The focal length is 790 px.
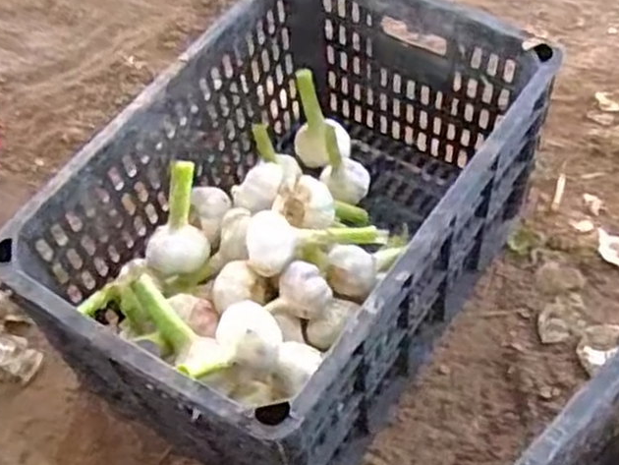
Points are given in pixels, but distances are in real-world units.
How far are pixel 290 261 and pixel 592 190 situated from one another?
397 millimetres

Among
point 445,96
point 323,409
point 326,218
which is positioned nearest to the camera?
point 323,409

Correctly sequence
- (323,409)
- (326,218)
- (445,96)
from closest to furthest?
1. (323,409)
2. (326,218)
3. (445,96)

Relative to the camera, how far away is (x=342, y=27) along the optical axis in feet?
2.772

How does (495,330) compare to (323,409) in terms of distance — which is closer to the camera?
(323,409)

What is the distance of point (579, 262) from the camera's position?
836mm

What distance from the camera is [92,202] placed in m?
0.699

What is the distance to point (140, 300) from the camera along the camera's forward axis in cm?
68.1

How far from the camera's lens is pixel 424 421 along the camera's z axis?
0.755 meters

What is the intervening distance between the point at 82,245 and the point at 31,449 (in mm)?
227

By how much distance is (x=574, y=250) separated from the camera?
84.9 cm

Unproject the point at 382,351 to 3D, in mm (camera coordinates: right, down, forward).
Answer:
(63, 103, 672)

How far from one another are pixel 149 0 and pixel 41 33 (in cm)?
16.4

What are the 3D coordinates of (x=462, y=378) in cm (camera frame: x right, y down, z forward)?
(15.3, 14.7, 77.6)

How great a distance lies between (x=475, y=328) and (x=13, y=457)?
1.569 feet

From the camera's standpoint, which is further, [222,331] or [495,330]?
[495,330]

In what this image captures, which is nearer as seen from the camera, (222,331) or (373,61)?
(222,331)

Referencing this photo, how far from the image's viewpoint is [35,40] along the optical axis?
115.1 cm

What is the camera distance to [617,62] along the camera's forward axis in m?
1.026

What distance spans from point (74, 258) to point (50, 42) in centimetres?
55.5

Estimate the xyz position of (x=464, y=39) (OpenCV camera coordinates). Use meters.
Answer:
(0.145, -0.179, 0.749)

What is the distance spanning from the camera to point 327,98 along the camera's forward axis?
2.985 ft

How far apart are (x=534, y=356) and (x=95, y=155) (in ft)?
1.493
